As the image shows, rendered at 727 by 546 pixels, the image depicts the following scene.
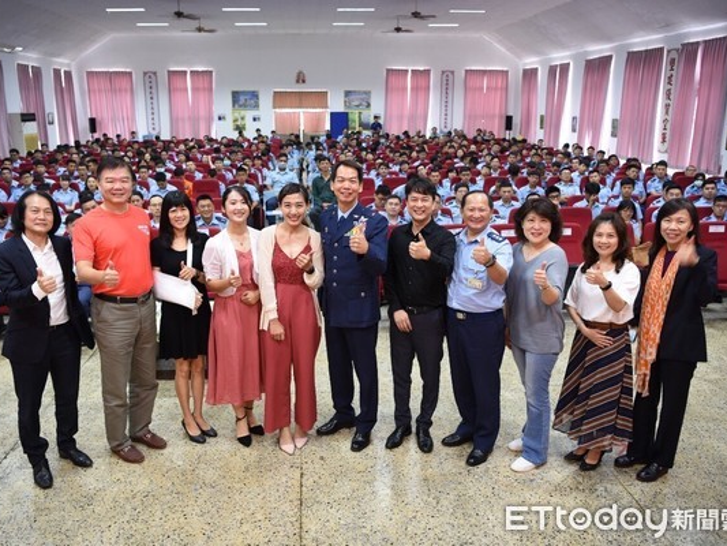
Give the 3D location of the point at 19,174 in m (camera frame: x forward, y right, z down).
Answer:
(10.76, -6.15, -1.77)

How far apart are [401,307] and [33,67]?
19261 mm

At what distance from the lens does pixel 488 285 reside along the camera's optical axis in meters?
2.95

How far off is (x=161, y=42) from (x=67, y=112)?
415 centimetres

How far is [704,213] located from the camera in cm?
700

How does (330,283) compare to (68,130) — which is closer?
(330,283)

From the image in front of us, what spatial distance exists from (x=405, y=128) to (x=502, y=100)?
3870 millimetres

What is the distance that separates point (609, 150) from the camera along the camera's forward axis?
1679 cm

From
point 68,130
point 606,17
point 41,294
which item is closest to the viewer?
point 41,294

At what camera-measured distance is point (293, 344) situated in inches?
126

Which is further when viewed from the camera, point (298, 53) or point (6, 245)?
point (298, 53)

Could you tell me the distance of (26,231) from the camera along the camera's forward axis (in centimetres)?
280

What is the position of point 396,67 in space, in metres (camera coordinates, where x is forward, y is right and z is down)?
(22.73, 1.21, -7.62)

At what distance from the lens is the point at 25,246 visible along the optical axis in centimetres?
276

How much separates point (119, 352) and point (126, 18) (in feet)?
54.5

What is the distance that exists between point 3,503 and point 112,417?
1.99 ft

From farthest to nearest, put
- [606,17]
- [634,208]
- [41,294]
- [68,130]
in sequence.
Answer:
[68,130] > [606,17] > [634,208] > [41,294]

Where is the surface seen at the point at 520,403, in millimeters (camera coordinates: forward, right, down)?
(3972, 1010, 840)

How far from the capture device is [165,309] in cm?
320

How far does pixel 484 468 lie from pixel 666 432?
2.92 feet

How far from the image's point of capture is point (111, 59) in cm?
2192

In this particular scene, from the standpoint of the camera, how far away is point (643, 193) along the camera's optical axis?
9.46 metres

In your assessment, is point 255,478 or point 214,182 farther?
point 214,182
